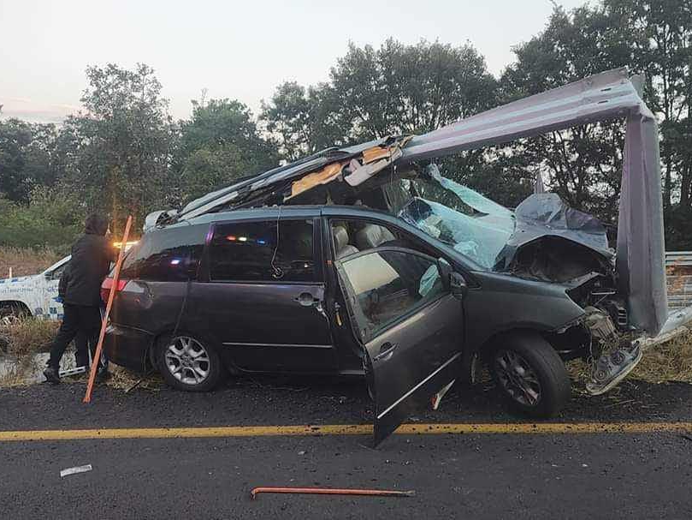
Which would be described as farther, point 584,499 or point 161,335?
point 161,335

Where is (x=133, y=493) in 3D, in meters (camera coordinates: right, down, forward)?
(-1.23, 1.36, 3.29)

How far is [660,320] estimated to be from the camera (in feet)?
14.1

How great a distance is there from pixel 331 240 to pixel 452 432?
1746 millimetres

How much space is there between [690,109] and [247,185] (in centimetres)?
1706

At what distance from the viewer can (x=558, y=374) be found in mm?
3884

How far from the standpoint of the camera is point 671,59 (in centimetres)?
1730

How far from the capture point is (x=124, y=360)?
518 cm

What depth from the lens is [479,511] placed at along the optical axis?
114 inches

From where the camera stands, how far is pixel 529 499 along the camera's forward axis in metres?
2.99

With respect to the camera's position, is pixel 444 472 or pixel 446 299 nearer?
pixel 444 472

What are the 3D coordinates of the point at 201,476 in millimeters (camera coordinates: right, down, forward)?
(-884, 1328, 3451)

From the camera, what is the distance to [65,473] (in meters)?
3.59

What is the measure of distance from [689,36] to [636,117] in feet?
54.4

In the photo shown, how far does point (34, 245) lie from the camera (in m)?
23.9

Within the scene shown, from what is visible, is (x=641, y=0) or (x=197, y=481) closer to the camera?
(x=197, y=481)

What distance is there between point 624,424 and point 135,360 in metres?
4.08

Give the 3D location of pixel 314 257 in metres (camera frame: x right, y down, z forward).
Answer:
(-0.25, -0.02, 4.53)

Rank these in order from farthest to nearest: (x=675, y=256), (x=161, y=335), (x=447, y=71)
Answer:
(x=447, y=71) → (x=675, y=256) → (x=161, y=335)

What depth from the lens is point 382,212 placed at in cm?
464

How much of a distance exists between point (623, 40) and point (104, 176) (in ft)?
54.4

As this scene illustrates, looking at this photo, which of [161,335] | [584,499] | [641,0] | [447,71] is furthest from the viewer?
[447,71]

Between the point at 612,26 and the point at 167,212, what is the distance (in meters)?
17.7
